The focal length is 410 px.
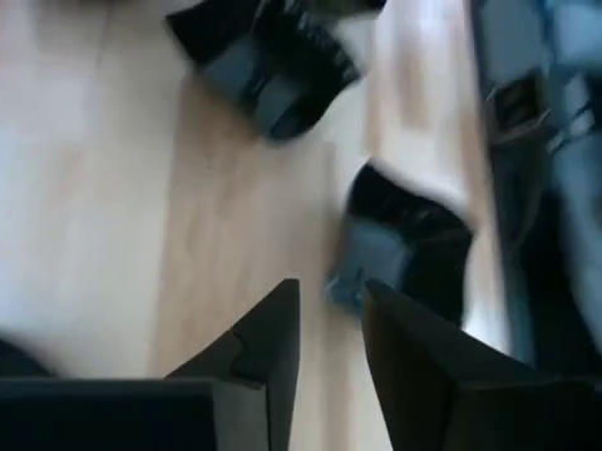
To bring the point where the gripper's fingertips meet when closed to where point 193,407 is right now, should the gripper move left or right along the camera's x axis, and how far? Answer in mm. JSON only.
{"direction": "left", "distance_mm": 18}

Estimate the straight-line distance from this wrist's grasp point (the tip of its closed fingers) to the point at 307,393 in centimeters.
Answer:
12.5

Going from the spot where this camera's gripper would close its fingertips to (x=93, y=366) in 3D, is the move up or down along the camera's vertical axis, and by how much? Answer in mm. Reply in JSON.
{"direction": "down", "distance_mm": 42}

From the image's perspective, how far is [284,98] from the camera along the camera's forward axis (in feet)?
0.799

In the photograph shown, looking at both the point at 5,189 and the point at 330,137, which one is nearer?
the point at 5,189

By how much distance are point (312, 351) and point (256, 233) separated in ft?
0.234

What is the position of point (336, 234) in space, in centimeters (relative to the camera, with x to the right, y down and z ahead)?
(2.1, 0.6, 24.5)

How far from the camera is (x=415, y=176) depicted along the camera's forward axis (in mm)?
284

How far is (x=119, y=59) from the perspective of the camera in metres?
0.216

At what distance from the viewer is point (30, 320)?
0.170 meters

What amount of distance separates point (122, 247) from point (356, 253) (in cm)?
12.9

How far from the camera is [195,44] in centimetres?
20.6

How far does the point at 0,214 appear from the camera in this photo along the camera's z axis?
17.5cm

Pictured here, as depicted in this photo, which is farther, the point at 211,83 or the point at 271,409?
the point at 211,83

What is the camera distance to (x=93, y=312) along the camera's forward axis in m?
0.181

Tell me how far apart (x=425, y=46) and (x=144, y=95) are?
0.224m

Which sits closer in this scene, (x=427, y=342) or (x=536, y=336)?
(x=427, y=342)

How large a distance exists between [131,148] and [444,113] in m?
0.229

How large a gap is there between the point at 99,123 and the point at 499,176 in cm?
28.2

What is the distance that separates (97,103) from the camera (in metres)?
0.205

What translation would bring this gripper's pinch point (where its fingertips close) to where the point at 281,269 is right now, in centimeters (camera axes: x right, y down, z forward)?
(-2.0, 0.4, 11.5)

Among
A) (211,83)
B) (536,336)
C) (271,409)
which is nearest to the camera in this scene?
(271,409)

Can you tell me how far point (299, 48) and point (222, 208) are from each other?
0.106 metres

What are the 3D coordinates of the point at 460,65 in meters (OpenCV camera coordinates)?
(0.132, -0.132, 0.336)

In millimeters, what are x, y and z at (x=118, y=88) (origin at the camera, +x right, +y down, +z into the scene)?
(-96, -72, 211)

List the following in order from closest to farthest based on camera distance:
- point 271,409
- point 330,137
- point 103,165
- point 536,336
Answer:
point 271,409
point 103,165
point 330,137
point 536,336

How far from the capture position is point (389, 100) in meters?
0.292
